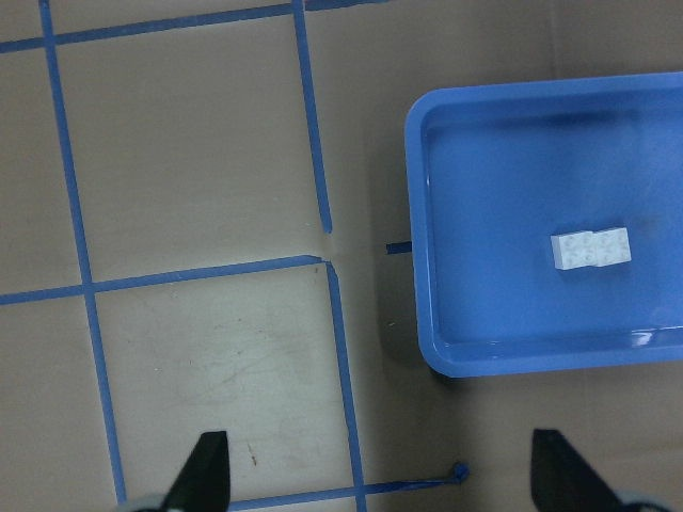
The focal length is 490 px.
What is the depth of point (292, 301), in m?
0.489
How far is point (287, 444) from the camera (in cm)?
49.8
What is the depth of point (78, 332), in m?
0.490
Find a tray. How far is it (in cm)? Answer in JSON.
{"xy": [518, 164], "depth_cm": 47.9}
